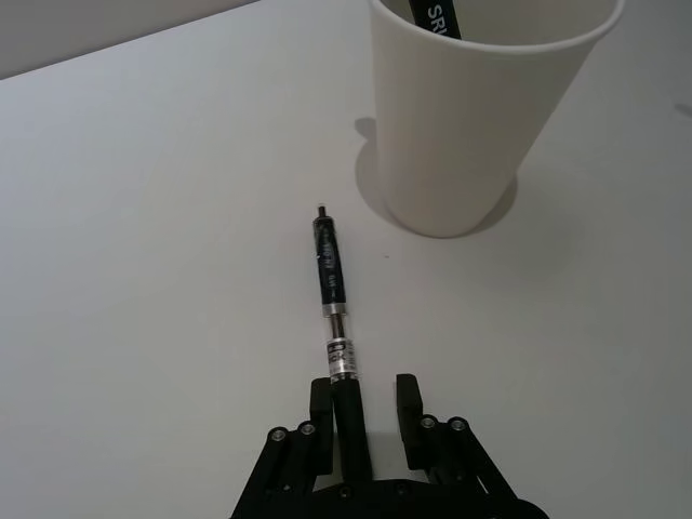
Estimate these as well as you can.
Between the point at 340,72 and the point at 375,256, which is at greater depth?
The point at 340,72
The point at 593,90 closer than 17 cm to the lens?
No
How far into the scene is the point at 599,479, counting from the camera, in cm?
Approx. 19.2 cm
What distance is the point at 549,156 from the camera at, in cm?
Approx. 27.5 cm
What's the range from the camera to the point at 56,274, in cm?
Approx. 20.7 cm
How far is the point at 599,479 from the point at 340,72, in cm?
Approx. 27.7 cm
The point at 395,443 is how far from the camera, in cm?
Approx. 18.8 cm
